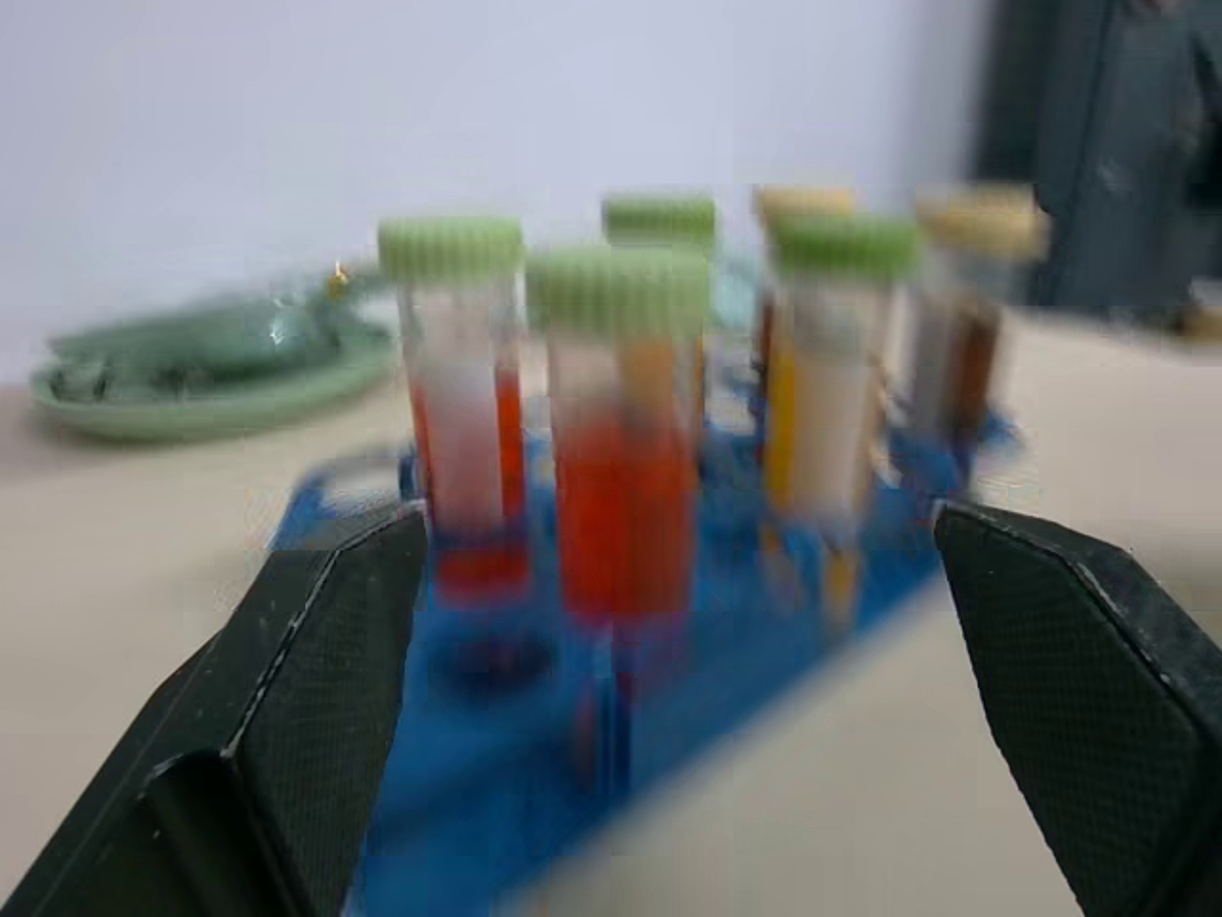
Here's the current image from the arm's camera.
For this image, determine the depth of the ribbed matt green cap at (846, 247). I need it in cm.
~17.8 cm
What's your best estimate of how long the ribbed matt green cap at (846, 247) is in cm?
~3.5 cm
